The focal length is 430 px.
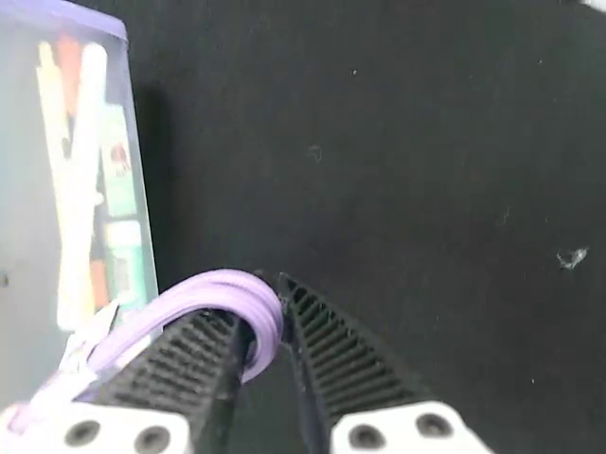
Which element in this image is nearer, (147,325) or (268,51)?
(147,325)

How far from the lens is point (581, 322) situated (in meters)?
0.296

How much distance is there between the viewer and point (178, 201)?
0.272 meters

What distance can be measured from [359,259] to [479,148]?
0.373ft

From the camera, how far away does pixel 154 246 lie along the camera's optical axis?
26.8 centimetres

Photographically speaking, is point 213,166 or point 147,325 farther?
point 213,166

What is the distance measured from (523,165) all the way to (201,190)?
8.62 inches

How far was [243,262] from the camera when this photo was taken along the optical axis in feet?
0.897

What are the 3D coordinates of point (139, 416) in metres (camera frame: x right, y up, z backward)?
(-0.030, -0.033, -0.075)

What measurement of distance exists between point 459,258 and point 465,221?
0.083 ft

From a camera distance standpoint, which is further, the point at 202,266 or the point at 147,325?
the point at 202,266

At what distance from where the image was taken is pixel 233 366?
0.329 ft

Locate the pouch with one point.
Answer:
[133, 142]

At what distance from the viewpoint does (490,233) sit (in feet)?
0.956

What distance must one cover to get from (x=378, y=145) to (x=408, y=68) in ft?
0.188

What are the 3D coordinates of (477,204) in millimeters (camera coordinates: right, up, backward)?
(114, 16, -291)

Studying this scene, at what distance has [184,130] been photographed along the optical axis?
27.5 cm

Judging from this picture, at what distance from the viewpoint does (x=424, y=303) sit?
0.285 meters
